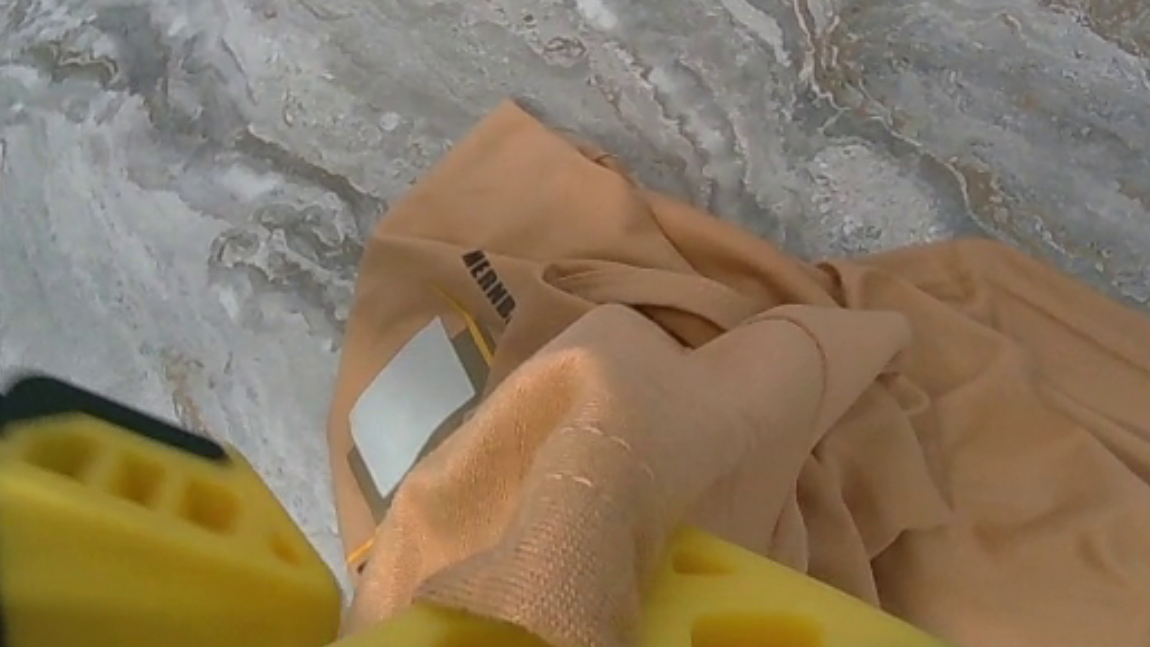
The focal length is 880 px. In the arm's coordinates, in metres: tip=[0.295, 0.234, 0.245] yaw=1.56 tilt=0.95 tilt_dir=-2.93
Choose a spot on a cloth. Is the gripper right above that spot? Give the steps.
Cloth: pixel (938, 428)
Where the gripper would land: (822, 644)
Offset right in the image ≈ 0.046 m
Offset up in the image ≈ 0.061 m
Image right, in the arm's axes = (cos(yaw), sin(yaw)) = (cos(1.56), sin(1.56)) = (0.011, 1.000)
Image up, in the arm's axes = (-sin(yaw), cos(yaw)) = (-1.000, 0.011)
Move = offset right × image right + offset up × image up = 0.046 × (0.011, 1.000) + 0.061 × (-1.000, 0.011) = (-0.060, 0.047) m
Goal = tip + move = (0.295, 0.234) + (-0.060, 0.047) = (0.235, 0.281) m
Distance to move = √((-0.060)² + 0.047²) = 0.076 m
Lined up (within 0.02 m)? 0.076 ≥ 0.02, so no
